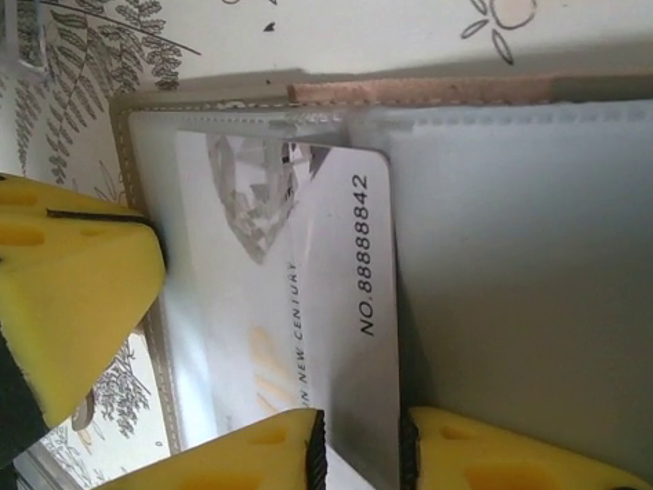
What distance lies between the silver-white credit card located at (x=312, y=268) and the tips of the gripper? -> 1.2 in
